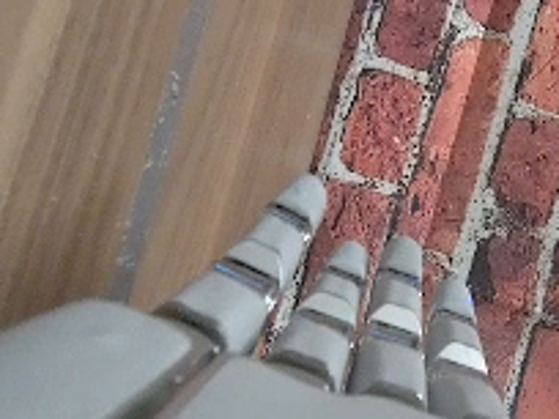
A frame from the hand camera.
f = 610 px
0.08 metres — is the spot at pixel (x=26, y=231) closer than that to the camera? True or false?

False

Quick check: how far is the spot at pixel (x=486, y=97) from the spot at pixel (x=26, y=231)?

0.412 metres

Depth estimate for the spot at pixel (x=201, y=12), please.

0.265 metres

Can you tell how far the spot at pixel (x=20, y=146) is from the camera?

0.185 metres

Tell me the distance from the viewpoint to the spot at pixel (x=119, y=1).

0.211 metres

